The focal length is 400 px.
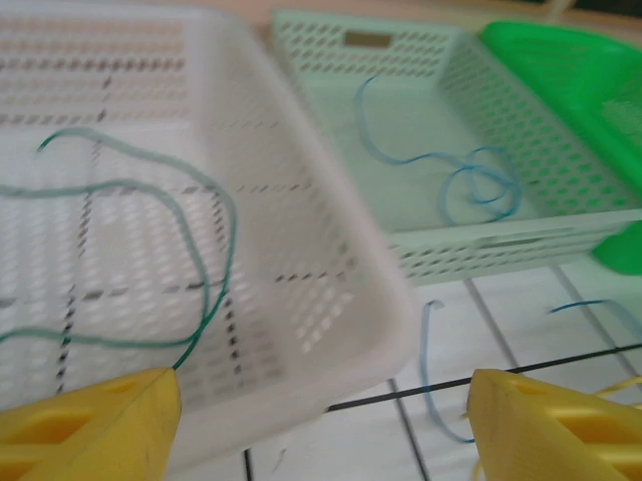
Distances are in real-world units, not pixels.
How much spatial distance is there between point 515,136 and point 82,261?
0.412 m

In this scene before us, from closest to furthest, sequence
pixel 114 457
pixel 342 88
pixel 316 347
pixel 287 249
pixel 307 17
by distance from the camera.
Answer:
pixel 114 457, pixel 316 347, pixel 287 249, pixel 307 17, pixel 342 88

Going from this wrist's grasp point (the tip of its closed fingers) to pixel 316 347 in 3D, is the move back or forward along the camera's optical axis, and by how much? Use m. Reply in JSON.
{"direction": "forward", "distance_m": 0.144}

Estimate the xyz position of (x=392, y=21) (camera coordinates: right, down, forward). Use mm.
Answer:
(87, -262, 466)

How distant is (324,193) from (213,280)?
112mm

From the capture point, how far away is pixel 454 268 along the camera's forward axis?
1.002 feet

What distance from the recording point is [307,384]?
151 mm

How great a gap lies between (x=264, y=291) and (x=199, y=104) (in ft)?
0.655

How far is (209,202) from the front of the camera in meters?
0.331

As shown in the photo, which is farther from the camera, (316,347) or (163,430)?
(316,347)

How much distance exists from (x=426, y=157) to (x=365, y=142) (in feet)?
0.231

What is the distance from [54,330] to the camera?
0.241m

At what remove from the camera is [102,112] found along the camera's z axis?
356 mm

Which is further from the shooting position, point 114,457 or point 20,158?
point 20,158

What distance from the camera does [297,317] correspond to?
0.255 m

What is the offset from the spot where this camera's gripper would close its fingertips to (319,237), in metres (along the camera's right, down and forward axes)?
(-0.001, -0.037, 0.138)

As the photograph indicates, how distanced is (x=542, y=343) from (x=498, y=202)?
0.517ft

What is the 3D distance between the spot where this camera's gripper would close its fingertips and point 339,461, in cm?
16.2

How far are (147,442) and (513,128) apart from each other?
439 millimetres

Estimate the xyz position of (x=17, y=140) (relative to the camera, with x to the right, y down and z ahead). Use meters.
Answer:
(-0.256, -0.087, 0.334)

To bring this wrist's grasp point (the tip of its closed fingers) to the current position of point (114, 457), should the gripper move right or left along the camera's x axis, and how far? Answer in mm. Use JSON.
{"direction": "left", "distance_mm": 37}

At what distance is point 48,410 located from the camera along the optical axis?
7.2cm

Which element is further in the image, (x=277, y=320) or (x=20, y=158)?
(x=20, y=158)

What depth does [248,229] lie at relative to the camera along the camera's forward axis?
0.309 metres

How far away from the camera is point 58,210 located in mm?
298

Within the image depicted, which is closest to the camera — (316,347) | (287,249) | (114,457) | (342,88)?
(114,457)

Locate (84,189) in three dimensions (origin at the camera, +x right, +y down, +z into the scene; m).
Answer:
(-0.188, -0.042, 0.315)
